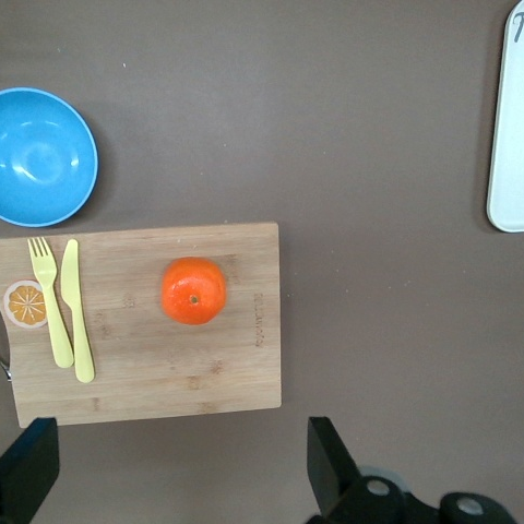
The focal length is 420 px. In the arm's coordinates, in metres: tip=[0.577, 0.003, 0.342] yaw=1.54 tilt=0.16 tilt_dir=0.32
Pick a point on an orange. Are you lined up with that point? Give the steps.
Orange: at (193, 284)
Going straight down, the gripper lands at: (185, 251)
Error right in the picture ≈ 0.008 m
Error up in the picture ≈ -0.023 m
Picture right, in the arm's axes = (cos(yaw), sin(yaw)) = (cos(1.54), sin(1.54)) = (0.031, 1.000)
Picture up, in the arm's axes = (-sin(yaw), cos(yaw)) = (-1.000, 0.031)
Move = error right × picture right + error up × picture up = 0.008 × (0.031, 1.000) + (-0.023) × (-1.000, 0.031) = (0.023, 0.007) m
Goal = tip + move = (0.577, 0.003) + (0.023, 0.007) = (0.600, 0.010) m
Length of the move = √(0.023² + 0.007²) = 0.024 m
Lined up (within 0.02 m)? 0.024 ≥ 0.02, so no
